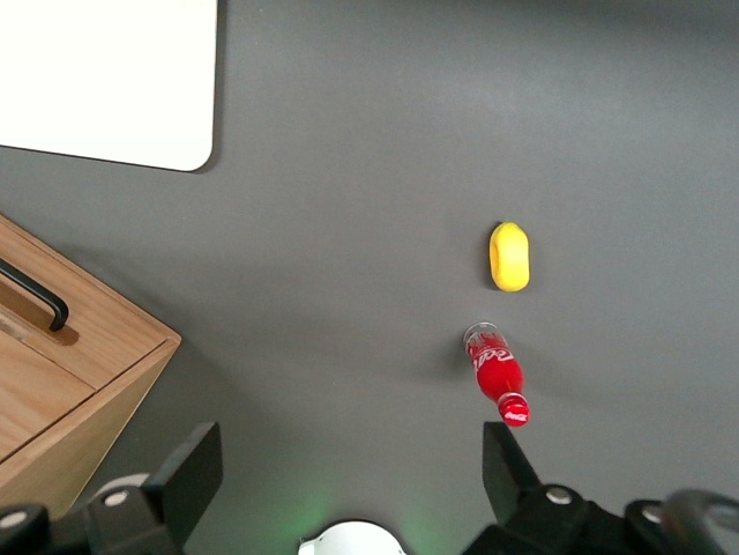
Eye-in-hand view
From the camera's point of view, which is nearer: the coke bottle at (498, 377) or point (423, 303)?
Answer:
The coke bottle at (498, 377).
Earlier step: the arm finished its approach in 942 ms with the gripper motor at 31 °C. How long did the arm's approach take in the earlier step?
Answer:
942 ms
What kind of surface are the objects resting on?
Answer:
They are on a plain, smooth grey surface.
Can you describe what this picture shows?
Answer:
A small red Coca-Cola bottle and a yellow rounded object lie on a grey surface, with a wooden cabinet with a black handle at the left, a white panel at the top left and black gripper parts along the bottom.
Next, the distance between the coke bottle at (498, 377) and the point at (174, 127).
Answer:
Approx. 0.481 m.
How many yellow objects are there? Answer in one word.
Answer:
One
